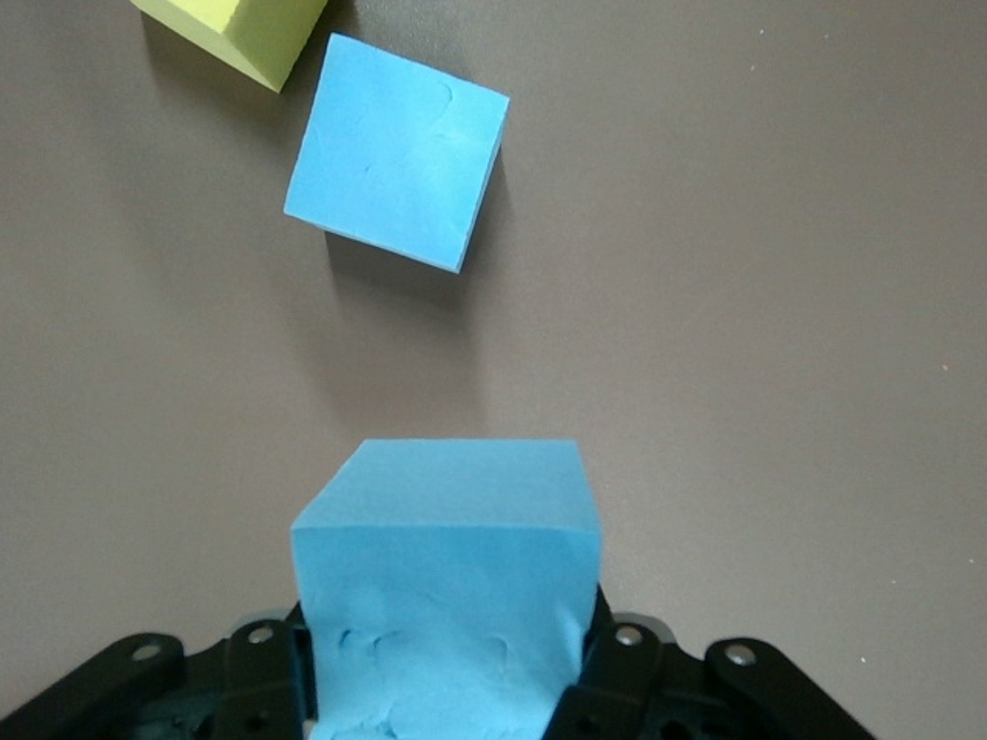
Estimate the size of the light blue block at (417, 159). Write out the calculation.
Real size ≈ 6.0 cm
Edges: (309, 125), (486, 182)
Size in pixels = √((486 − 309)² + (182 − 125)²) = 186 px
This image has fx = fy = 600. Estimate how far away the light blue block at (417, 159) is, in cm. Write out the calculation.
Distance from the camera = focal length × real size ÷ size in pixels = 600 × 6.0 ÷ 186 = 19.4 cm
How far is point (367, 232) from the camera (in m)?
0.199
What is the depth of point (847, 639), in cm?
29.7
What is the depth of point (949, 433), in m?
0.284
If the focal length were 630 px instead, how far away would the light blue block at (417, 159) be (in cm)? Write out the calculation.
Distance from the camera = focal length × real size ÷ size in pixels = 630 × 6.0 ÷ 186 = 20.3 cm
